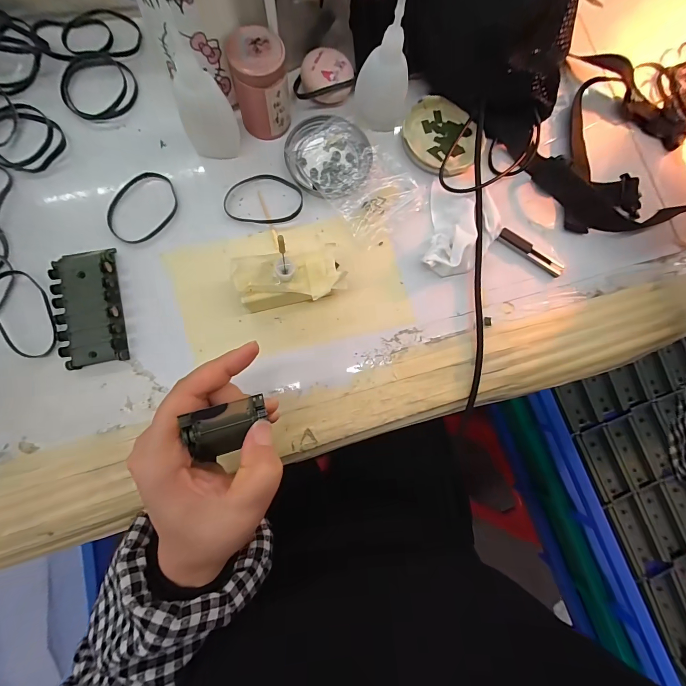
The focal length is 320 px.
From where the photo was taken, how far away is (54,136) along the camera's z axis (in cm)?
28.3

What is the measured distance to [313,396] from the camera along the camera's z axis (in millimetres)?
274

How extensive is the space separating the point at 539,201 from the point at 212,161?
1.035 ft

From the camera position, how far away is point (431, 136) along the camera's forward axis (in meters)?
0.32

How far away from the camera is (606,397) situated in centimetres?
46.9

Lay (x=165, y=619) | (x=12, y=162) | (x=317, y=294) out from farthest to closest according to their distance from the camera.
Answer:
(x=12, y=162) → (x=317, y=294) → (x=165, y=619)

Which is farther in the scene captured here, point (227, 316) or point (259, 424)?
point (227, 316)

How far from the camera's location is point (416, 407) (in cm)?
28.0

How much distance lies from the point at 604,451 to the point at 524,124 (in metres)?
0.44

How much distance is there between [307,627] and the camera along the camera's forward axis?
1.144 ft

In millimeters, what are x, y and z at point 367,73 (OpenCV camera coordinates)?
(21, -226, 269)

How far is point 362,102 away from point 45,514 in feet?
1.39

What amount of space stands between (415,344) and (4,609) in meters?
0.71

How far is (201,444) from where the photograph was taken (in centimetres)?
17.5

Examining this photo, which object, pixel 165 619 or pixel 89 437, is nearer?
pixel 165 619

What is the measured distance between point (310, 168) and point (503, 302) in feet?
0.72

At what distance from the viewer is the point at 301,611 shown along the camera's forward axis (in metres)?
0.35

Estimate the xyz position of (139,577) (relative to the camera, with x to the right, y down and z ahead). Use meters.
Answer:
(-0.114, 0.131, 0.180)

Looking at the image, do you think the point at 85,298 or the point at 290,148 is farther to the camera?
the point at 290,148

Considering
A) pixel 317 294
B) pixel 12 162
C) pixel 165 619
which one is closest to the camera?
pixel 165 619

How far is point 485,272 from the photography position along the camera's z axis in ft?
0.97

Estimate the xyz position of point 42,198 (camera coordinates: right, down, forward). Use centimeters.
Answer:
(-25.7, -12.4, 27.5)

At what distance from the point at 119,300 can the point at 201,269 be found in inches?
2.77
